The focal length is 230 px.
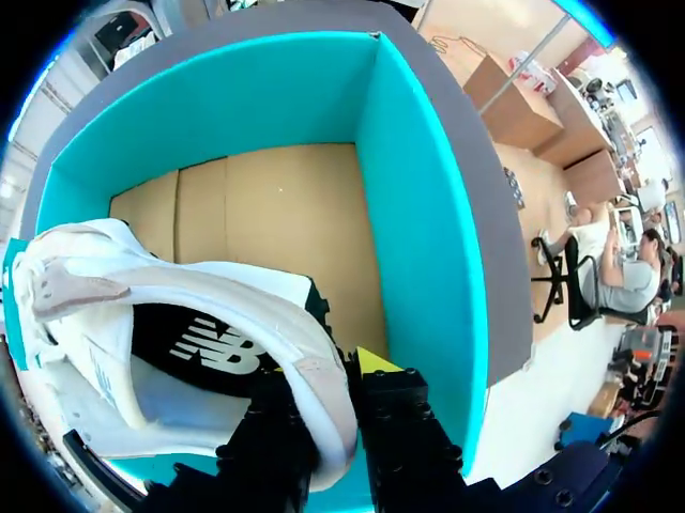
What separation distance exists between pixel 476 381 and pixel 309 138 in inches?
9.78

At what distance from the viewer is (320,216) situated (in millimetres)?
216

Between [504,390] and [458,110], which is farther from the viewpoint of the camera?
[458,110]

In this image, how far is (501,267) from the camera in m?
0.242

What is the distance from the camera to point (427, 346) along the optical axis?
129 mm

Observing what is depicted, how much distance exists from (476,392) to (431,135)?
4.93 inches

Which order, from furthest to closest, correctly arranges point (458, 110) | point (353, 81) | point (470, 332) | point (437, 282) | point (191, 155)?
point (458, 110), point (191, 155), point (353, 81), point (437, 282), point (470, 332)

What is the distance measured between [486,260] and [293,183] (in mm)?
243

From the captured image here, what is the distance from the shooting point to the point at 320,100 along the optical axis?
162mm

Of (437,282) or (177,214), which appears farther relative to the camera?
(177,214)

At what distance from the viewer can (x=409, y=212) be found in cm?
13.6

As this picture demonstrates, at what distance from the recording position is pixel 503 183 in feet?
0.852

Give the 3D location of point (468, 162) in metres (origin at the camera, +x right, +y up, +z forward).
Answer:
(0.176, 0.136, 0.255)

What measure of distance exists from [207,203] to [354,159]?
166 millimetres

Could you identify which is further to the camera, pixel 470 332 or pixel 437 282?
pixel 437 282

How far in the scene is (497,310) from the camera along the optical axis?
235 millimetres

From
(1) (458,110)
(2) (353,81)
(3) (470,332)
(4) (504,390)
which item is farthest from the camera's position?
(1) (458,110)

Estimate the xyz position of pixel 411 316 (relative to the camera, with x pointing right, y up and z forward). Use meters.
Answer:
(0.050, -0.039, 0.152)

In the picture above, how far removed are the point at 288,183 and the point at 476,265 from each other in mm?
191

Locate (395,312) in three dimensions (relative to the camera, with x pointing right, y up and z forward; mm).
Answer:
(46, -43, 183)

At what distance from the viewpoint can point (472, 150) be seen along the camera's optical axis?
0.259m

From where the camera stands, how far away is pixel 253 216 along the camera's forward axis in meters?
0.209

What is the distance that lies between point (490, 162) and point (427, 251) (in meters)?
0.267
